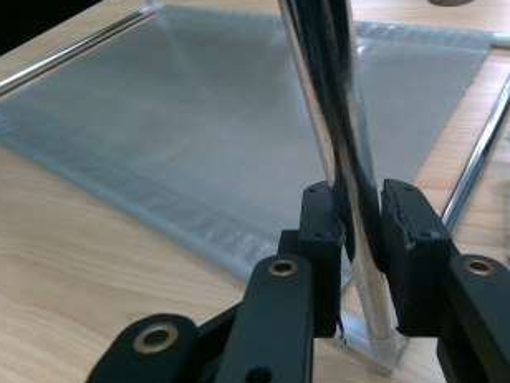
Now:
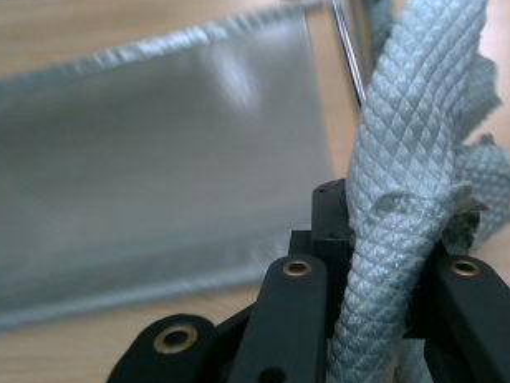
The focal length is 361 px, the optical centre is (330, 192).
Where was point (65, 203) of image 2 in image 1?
[236, 165]
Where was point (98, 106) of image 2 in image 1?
[256, 83]
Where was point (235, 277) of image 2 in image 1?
hidden
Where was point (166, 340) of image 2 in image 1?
on the gripper
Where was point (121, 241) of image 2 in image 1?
hidden
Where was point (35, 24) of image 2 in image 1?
[180, 9]
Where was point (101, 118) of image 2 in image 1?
[262, 93]
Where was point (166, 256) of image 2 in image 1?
hidden
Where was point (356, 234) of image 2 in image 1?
moved
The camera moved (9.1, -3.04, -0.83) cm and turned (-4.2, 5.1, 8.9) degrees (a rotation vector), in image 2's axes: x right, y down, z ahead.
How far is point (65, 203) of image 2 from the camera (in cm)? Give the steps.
In image 1: (236, 165)
Lens distortion: small
Corrected for the turn = (236, 165) rotated by (4.2, -5.1, -8.9) degrees = (195, 155)
Shift in x = 195 - 65 = 130 px
Pixels from centre = 195 - 330 = -135 px
Depth = (focal length * move right - pixels from centre * move ahead) / shift = (361 * 9.1 - (-135) * (-0.83)) / 130 = (3285.1 - 112.05) / 130 = 3173.05 / 130 = 24.4 cm
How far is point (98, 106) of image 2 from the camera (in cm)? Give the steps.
In image 1: (256, 83)
Lens distortion: small
Corrected for the turn = (256, 83) rotated by (4.2, -5.1, -8.9) degrees = (201, 66)
Shift in x = 201 - 98 = 103 px
Pixels from centre = 201 - 330 = -129 px
Depth = (focal length * move right - pixels from centre * move ahead) / shift = (361 * 9.1 - (-129) * (-0.83)) / 103 = (3285.1 - 107.07) / 103 = 3178.03 / 103 = 30.9 cm
